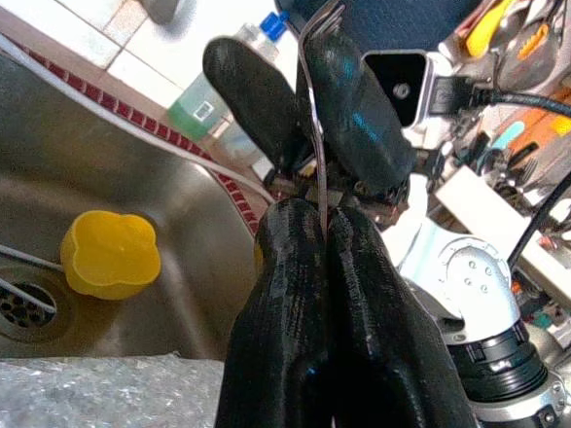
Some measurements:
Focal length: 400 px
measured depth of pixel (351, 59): 10.6cm.
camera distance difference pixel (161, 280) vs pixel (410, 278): 28.8cm.
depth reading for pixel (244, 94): 14.0cm.
